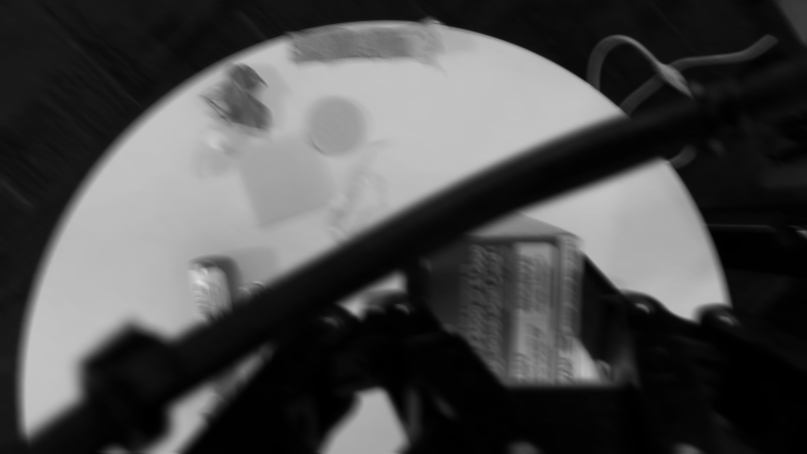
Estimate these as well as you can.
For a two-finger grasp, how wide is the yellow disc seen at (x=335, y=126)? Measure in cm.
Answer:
The yellow disc seen at (x=335, y=126) has a width of 4.7 centimetres.
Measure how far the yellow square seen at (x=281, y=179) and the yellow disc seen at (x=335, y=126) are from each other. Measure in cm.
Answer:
A straight line from the yellow square seen at (x=281, y=179) to the yellow disc seen at (x=335, y=126) would be 6.3 centimetres long.
